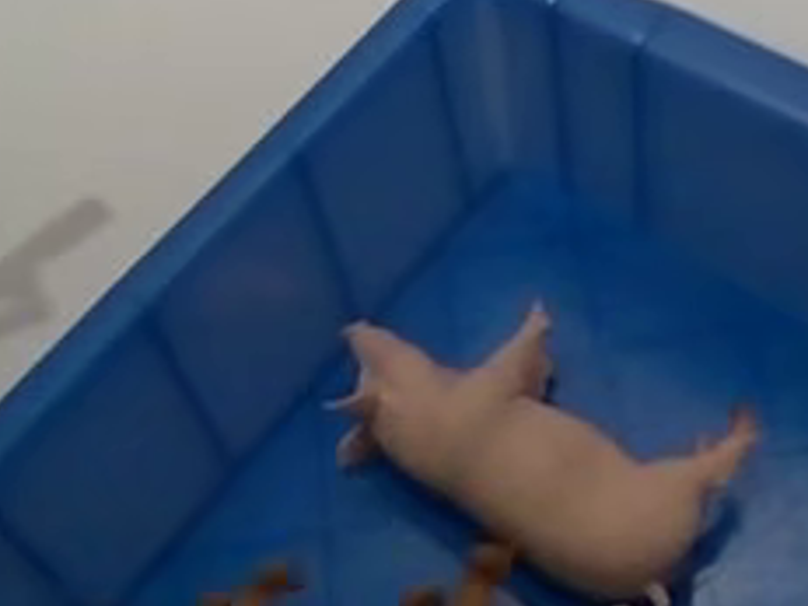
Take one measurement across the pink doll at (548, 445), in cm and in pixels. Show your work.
Real size ≈ 9.3 cm
Edge pixels: (352, 349), (707, 524)
Size in pixels = √((707 - 352)² + (524 - 349)²) = 396 px
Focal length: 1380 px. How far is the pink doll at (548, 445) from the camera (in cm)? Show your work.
Depth = focal length × real size / size in pixels = 1380 × 9.3 / 396 = 32.4 cm
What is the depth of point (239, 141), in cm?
39.1
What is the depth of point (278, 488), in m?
0.323
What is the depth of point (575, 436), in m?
0.305
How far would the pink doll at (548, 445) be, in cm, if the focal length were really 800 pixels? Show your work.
Depth = focal length × real size / size in pixels = 800 × 9.3 / 396 = 18.8 cm
